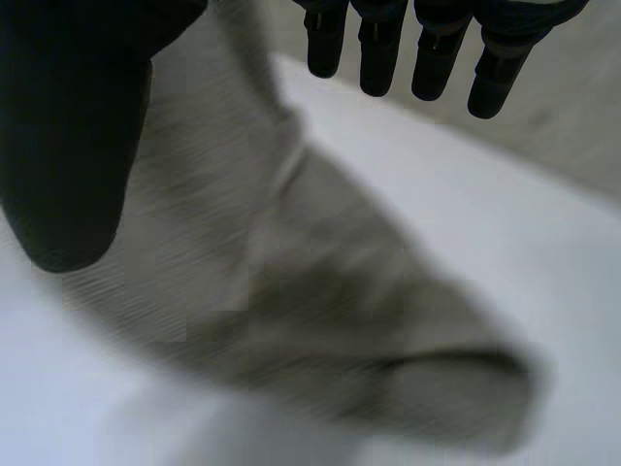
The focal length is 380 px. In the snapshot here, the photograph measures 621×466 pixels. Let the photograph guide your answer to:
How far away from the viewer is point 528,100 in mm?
588

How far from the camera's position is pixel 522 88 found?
0.585m

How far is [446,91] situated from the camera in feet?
2.115

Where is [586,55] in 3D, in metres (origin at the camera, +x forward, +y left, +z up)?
(0.528, -0.390, 0.243)

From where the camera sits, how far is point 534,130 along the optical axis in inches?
23.72

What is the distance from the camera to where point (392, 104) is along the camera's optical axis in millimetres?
701

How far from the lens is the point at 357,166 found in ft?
1.816

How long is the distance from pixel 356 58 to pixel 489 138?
0.908 ft

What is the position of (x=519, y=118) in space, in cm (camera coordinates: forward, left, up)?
(60.6, -34.0, 17.7)

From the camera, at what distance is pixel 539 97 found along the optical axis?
1.896 feet

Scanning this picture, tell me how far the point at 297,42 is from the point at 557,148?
50.1 centimetres

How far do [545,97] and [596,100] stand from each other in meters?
0.063

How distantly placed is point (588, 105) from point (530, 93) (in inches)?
3.10

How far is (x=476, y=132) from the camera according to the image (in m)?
0.651

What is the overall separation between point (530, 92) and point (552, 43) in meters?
0.070

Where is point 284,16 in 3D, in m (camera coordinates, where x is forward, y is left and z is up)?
(0.739, 0.043, 0.416)

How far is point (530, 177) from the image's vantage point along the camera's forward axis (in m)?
0.612

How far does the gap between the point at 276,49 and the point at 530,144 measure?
20.16 inches
